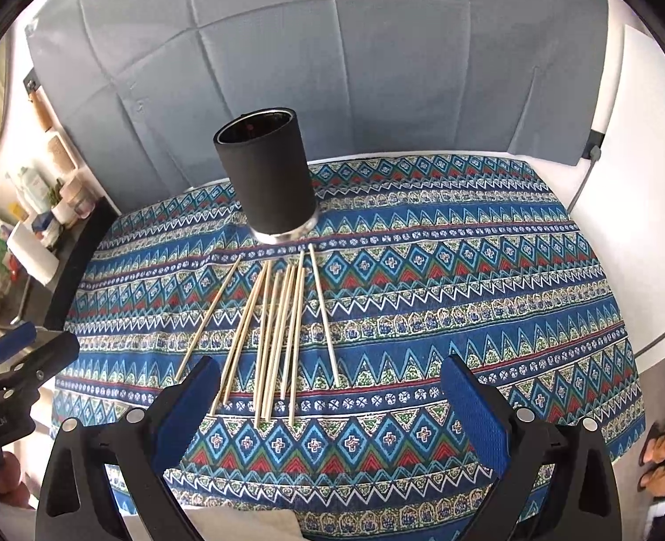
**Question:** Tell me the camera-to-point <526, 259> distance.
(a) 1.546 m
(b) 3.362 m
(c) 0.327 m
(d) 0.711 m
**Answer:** c

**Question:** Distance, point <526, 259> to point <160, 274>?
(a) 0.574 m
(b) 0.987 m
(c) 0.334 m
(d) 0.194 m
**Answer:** a

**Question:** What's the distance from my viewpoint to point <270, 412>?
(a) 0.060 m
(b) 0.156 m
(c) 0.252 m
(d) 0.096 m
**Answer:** c

